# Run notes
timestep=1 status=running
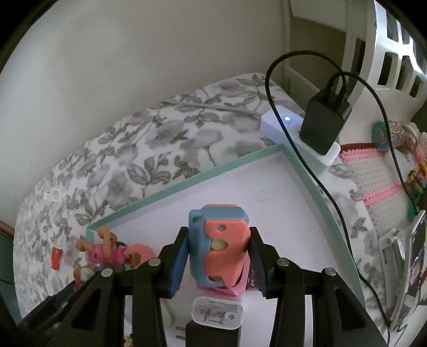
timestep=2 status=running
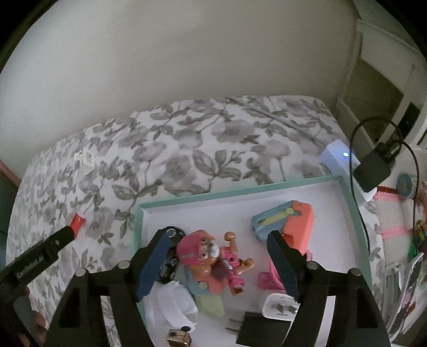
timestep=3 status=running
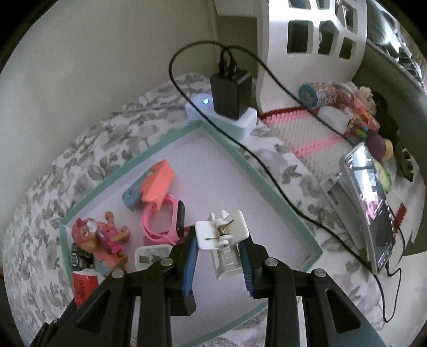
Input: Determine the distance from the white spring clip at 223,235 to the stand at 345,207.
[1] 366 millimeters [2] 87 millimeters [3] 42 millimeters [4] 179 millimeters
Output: 4
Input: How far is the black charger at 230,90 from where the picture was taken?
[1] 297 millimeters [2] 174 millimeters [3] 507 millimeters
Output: 2
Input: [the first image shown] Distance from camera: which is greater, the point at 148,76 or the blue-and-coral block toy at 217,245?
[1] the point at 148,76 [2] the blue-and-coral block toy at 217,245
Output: 1
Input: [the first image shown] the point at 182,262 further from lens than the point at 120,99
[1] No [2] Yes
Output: 1
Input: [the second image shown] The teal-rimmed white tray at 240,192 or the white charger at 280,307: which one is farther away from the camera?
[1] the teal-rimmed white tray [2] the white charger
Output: 1
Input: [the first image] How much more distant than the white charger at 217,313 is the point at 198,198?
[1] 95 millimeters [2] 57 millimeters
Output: 1
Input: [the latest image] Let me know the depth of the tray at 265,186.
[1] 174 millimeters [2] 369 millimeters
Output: 1
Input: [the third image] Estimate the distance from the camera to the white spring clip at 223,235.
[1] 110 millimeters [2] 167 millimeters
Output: 1
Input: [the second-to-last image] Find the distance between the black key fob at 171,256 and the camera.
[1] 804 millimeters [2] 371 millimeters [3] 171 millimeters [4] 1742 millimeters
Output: 3
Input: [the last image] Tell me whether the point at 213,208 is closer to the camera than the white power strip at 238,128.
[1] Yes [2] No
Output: 1
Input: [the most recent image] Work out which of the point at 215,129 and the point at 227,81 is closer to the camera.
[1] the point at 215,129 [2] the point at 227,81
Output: 2
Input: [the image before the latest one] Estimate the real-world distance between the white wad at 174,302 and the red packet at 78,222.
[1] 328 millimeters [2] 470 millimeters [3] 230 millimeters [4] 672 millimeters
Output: 3
